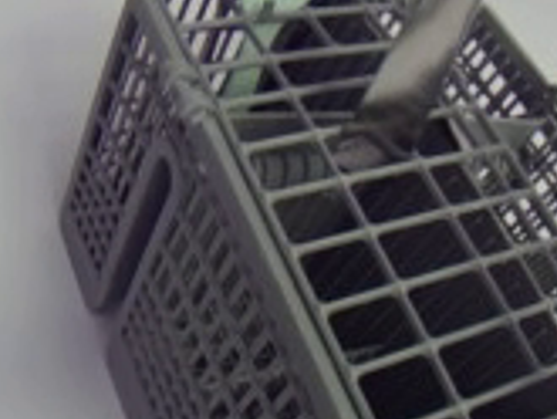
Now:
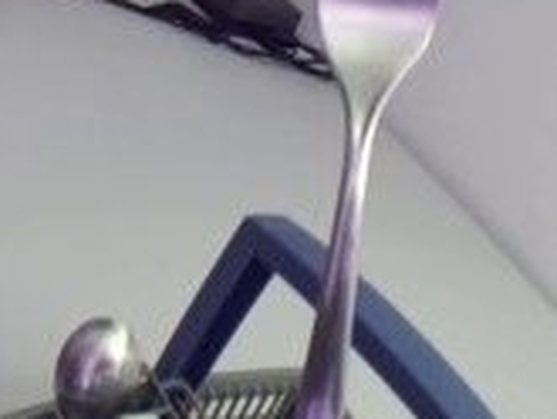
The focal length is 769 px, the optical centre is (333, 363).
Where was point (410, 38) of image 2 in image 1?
out of view
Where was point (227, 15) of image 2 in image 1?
out of view
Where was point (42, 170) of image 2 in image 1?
out of view
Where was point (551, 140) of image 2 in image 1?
out of view
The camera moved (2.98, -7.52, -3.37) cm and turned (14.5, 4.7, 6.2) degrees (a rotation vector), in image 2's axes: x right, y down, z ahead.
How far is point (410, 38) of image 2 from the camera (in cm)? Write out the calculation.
Match in image 1: out of view, so can't triangulate
Depth by eye ~ 14.1 cm
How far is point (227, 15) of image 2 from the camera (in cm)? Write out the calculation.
Match in image 1: out of view, so can't triangulate
Depth by eye ~ 94.9 cm
